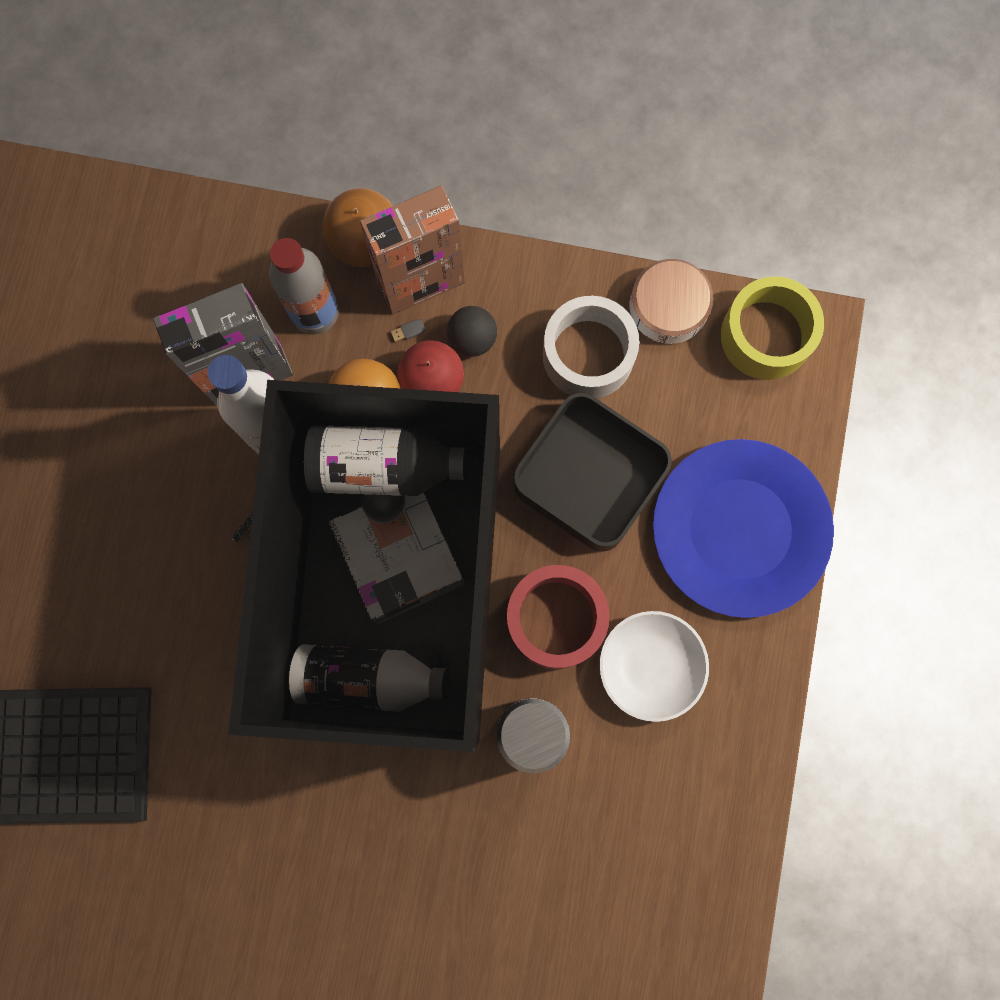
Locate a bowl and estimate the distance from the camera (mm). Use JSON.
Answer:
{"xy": [654, 666], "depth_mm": 1134}

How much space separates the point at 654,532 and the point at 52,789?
2.133 feet

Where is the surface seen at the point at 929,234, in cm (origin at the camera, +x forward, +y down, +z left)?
(198.0, -46.9, -75.9)

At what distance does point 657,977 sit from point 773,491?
496mm

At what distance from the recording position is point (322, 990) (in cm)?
108.4

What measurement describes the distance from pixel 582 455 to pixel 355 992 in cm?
57.7

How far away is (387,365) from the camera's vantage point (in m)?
1.19

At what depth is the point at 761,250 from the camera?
1975 mm

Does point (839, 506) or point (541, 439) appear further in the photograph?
point (839, 506)

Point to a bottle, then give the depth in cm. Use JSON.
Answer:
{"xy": [378, 460], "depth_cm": 101.5}

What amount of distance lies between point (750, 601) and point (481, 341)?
0.38 meters

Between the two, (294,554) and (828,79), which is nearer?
(294,554)

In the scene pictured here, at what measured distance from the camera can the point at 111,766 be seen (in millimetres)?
1105

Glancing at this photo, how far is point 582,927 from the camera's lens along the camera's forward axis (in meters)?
1.09

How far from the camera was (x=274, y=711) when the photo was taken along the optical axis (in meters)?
1.05

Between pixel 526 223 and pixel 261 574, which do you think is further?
pixel 526 223

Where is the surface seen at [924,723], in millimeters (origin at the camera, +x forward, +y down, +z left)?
(1832, 366, -694)

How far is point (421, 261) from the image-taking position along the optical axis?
3.613 feet

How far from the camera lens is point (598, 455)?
117.3cm
